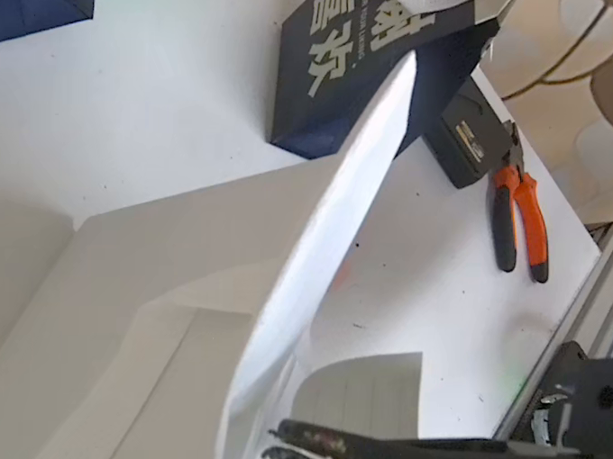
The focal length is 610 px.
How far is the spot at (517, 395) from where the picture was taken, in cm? 54.9 cm
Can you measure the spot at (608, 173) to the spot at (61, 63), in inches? 24.7 in
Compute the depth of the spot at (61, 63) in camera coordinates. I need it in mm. 393 mm
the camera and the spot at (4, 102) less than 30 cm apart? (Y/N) N
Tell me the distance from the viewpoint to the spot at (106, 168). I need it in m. 0.389 m
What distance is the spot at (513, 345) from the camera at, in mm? 569 mm
